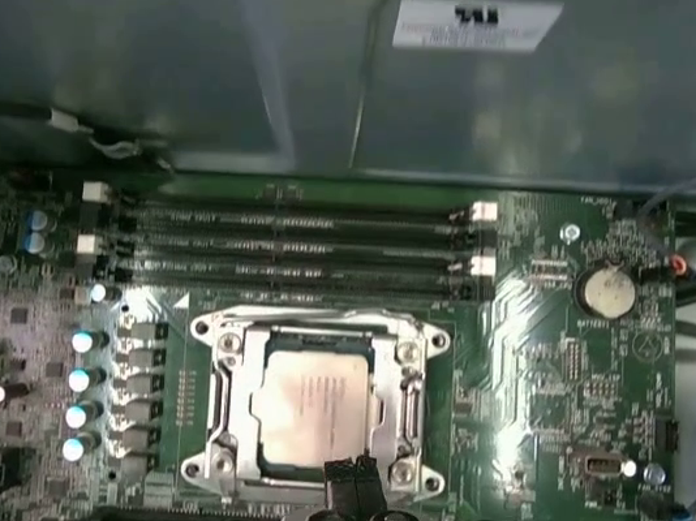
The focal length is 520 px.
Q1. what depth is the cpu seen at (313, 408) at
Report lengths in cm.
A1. Approx. 19.4 centimeters.

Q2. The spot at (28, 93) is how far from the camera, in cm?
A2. Approx. 14.7 centimeters.

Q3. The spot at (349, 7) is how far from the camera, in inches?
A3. Approx. 4.0 inches.

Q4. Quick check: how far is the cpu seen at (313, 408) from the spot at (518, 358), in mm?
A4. Approx. 84 millimeters.

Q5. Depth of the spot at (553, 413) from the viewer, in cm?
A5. Approx. 20.6 centimeters.

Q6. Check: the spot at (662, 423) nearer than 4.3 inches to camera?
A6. No.

